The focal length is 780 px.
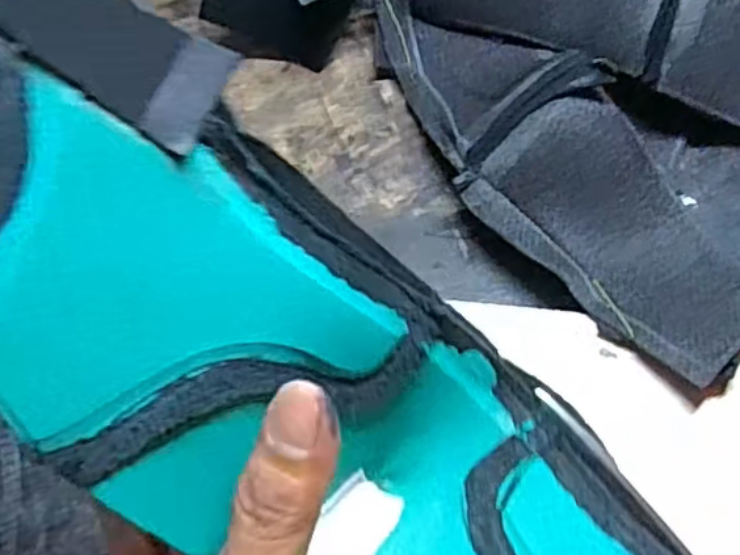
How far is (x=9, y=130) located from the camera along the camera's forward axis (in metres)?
0.197

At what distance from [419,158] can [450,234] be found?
0.057 meters

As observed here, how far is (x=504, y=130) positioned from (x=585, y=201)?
5.7 centimetres

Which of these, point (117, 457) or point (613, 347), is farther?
point (613, 347)

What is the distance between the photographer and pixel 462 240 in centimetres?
42.4

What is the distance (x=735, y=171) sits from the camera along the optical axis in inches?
16.91

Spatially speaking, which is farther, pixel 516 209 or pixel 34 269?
pixel 516 209

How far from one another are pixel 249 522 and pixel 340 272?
0.065m

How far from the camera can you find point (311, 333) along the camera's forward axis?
0.218 m

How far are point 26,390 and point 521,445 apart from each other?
13.1cm

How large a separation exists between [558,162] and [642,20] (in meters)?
0.103

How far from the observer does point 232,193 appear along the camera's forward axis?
8.34 inches

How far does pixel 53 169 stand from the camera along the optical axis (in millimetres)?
198

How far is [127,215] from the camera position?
0.203 m

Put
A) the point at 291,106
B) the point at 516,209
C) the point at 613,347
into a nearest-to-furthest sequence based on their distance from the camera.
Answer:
1. the point at 613,347
2. the point at 516,209
3. the point at 291,106

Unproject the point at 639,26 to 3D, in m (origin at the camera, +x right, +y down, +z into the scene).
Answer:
(0.151, -0.142, 0.408)

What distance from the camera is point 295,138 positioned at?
0.473m

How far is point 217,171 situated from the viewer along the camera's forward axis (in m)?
0.211

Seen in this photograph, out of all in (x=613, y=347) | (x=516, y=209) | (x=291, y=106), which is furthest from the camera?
(x=291, y=106)

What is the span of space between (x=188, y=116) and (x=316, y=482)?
3.76 inches

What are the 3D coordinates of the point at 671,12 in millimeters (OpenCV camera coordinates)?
(166, -148, 397)

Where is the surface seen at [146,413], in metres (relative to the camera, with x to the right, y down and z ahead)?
(-0.050, 0.031, 0.202)

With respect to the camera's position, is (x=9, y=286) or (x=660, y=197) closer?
(x=9, y=286)
